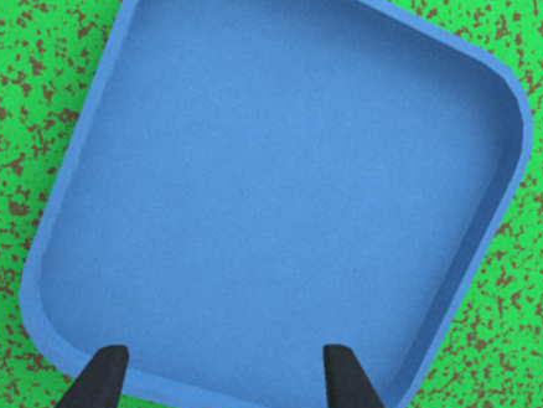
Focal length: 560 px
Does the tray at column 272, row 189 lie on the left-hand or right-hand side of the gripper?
right
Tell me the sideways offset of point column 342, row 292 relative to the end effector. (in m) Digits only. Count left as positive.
-0.060
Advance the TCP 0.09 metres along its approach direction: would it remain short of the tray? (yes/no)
Yes.
